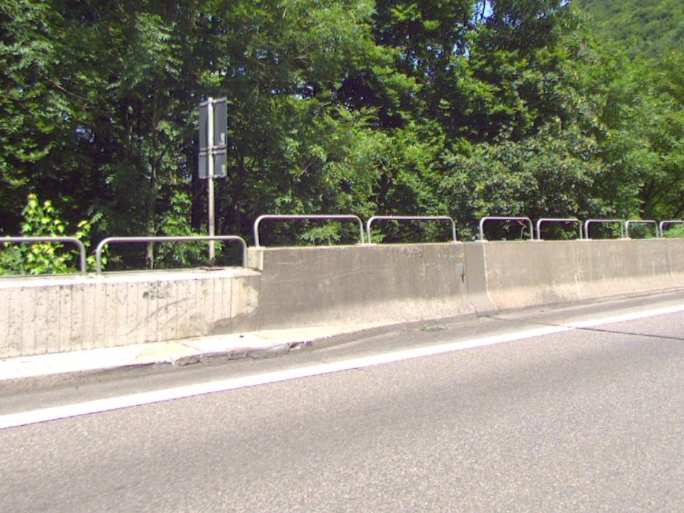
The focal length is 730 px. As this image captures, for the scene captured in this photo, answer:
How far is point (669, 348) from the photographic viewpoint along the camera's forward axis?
897cm

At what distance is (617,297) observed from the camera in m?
15.2

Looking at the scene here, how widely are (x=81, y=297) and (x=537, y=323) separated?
22.1 ft

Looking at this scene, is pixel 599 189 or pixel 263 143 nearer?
pixel 263 143

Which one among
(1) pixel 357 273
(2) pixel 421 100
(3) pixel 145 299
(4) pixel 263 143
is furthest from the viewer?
(2) pixel 421 100

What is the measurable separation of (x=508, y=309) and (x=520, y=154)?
10900mm

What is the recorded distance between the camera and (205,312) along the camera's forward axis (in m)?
8.45

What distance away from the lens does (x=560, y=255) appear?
46.9 feet

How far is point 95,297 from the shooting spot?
293 inches

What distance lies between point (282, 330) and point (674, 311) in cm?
757

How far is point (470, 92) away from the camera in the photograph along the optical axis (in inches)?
990

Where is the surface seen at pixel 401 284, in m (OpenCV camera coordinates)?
(0.86, 0.39, 10.97)

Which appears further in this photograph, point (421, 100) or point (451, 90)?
point (421, 100)

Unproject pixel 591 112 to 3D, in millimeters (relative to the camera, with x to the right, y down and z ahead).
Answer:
(8289, -4643, 25012)

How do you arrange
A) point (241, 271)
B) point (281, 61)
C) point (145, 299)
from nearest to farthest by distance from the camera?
1. point (145, 299)
2. point (241, 271)
3. point (281, 61)

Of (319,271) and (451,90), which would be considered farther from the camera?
(451,90)

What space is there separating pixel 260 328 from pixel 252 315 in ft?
0.66

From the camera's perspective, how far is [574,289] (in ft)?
47.4

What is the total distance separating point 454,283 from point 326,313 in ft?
9.34

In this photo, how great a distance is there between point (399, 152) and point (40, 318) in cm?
1794

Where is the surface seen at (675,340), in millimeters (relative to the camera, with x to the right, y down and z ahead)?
(4333, 1039, 10042)

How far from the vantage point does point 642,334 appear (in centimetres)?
1022

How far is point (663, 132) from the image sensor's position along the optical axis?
30881 millimetres
